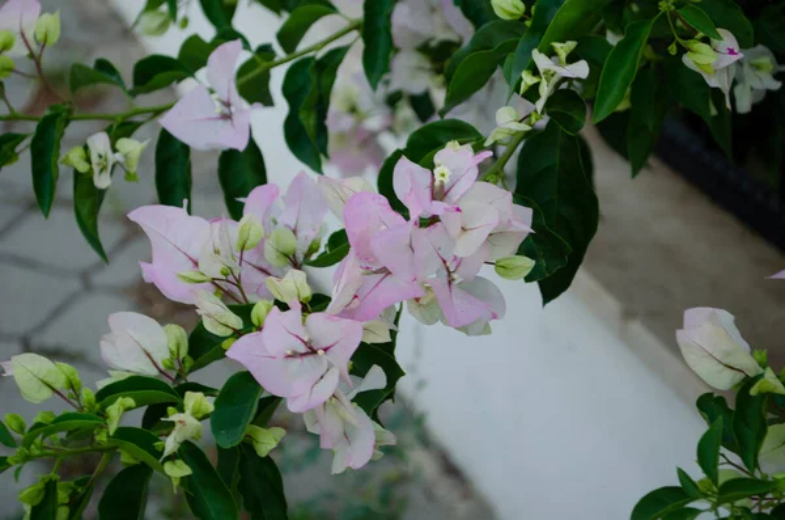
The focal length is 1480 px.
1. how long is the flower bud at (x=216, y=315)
Approx. 0.9 inches
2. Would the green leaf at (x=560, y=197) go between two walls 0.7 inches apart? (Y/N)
N
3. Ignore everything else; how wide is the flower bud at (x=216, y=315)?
Approx. 0.5 inches
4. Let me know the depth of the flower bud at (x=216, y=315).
Approx. 25.9 inches
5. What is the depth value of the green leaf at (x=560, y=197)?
Approx. 29.9 inches
